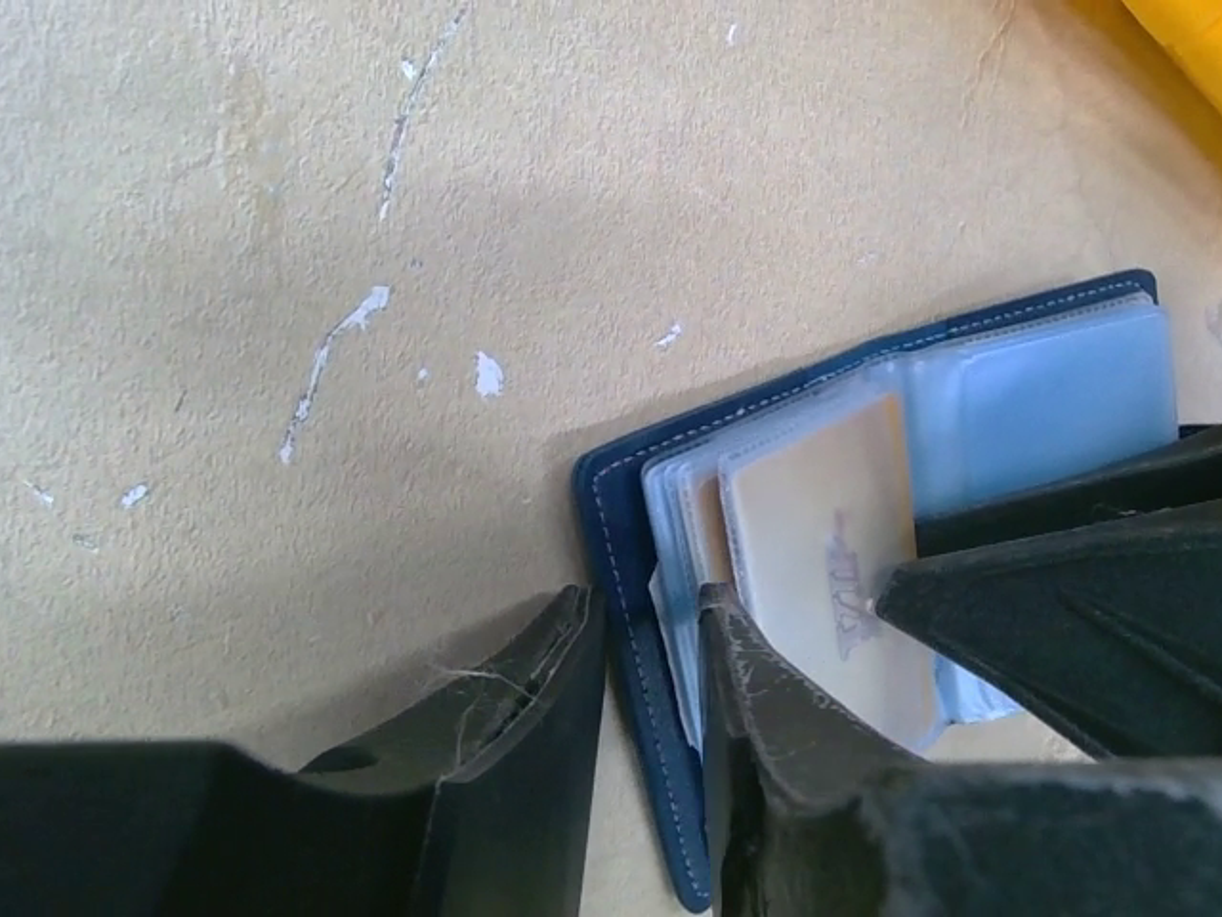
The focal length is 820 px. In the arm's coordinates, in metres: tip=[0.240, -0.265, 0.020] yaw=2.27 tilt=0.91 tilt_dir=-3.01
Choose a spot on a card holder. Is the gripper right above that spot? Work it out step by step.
Card holder: at (610, 497)
Going straight down, the gripper lands at: (630, 597)
Error right in the picture: about -0.005 m
Error up in the picture: about 0.019 m
Picture right, in the arm's axes = (cos(yaw), sin(yaw)) = (cos(2.27), sin(2.27)) = (-0.644, 0.765)
Picture up, in the arm's axes = (-sin(yaw), cos(yaw)) = (-0.765, -0.644)
Move = error right * picture right + error up * picture up = -0.005 * (-0.644, 0.765) + 0.019 * (-0.765, -0.644) = (-0.011, -0.016) m
Target = tip + move = (0.240, -0.265) + (-0.011, -0.016) = (0.229, -0.281) m
Distance to move = sqrt((-0.011)^2 + (-0.016)^2) = 0.019 m
Lined up (within 0.02 m)? 0.019 < 0.02, so yes
